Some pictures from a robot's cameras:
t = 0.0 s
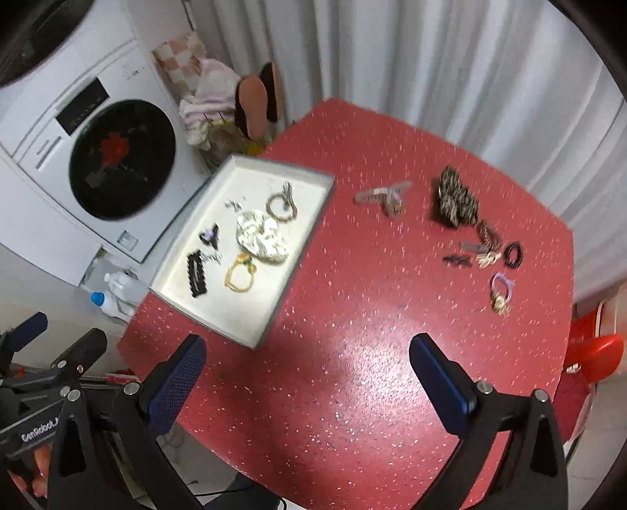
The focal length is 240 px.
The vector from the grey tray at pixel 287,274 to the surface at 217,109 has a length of 676 mm.
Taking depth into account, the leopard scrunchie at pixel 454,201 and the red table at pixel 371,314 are 235 mm apart.
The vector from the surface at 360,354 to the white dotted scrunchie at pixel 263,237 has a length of 211 mm.
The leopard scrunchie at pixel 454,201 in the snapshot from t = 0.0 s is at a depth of 338 mm.
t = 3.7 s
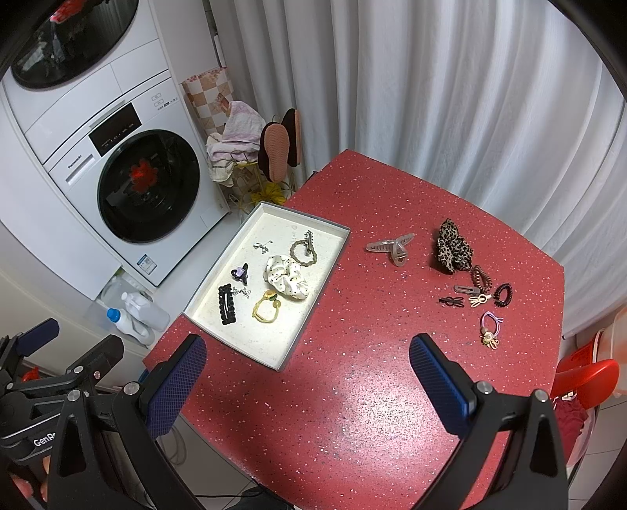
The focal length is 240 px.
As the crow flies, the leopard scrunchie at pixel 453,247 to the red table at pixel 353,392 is 324 mm.
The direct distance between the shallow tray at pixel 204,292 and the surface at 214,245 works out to 859 mm.
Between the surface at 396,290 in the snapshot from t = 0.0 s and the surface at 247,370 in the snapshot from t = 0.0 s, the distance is 236 mm.
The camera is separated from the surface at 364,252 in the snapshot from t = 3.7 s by 463 mm.
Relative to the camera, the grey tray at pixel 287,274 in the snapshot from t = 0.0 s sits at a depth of 347 mm.
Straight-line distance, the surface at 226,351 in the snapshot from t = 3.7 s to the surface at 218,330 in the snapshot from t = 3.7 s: 43 mm.
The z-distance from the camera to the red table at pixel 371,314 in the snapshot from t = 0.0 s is 318 mm.
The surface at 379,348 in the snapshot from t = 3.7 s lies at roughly 367 mm from the camera.
